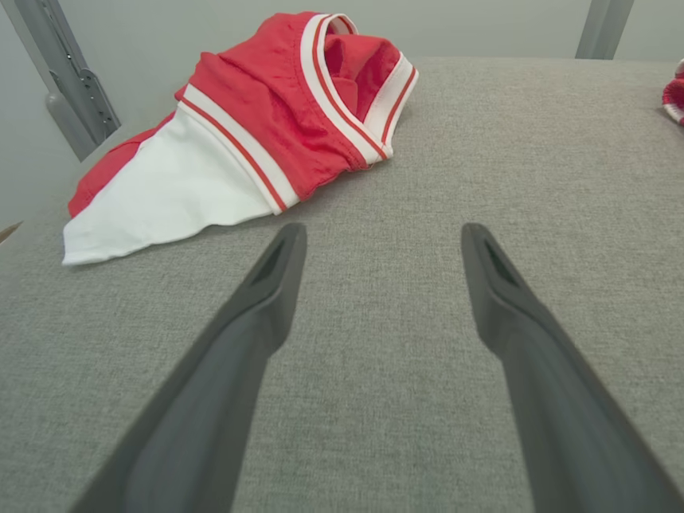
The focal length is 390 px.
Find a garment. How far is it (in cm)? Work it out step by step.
Pixel: (291, 101)
Opposite edges: (72, 218), (400, 51)
Span in the image = sqrt((400 - 72)**2 + (218 - 51)**2) = 368 px
Physical span ~ 24.2 cm
Distance = focal length * physical span / span in the image = 390 * 24.2 / 368 = 25.6 cm
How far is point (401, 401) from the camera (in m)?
0.17
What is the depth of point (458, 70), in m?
0.40
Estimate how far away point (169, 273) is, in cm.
21.3
